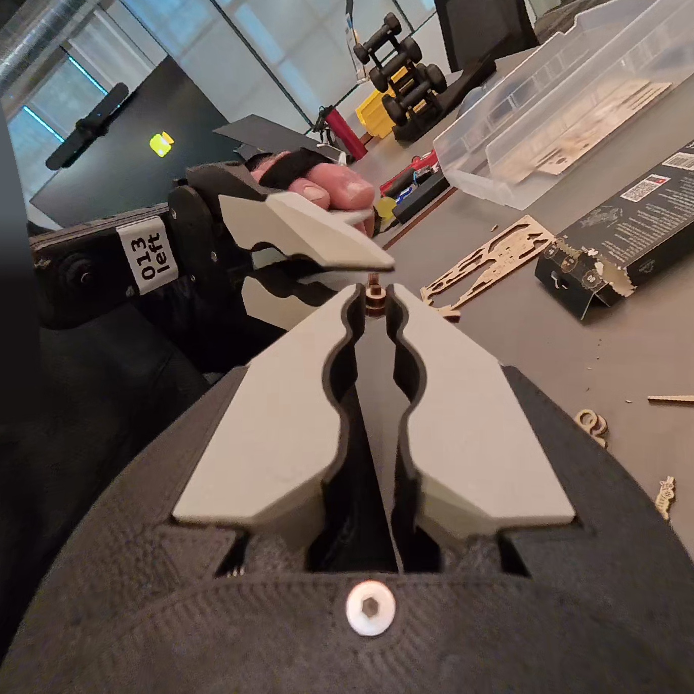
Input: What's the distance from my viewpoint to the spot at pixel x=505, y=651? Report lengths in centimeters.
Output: around 4.7 centimeters
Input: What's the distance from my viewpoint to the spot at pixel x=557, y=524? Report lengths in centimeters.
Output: around 6.3 centimeters
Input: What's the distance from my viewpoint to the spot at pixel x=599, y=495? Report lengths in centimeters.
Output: around 6.6 centimeters
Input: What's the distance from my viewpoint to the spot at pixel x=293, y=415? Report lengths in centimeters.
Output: around 8.3 centimeters
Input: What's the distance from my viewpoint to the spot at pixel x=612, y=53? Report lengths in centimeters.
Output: around 41.8 centimeters
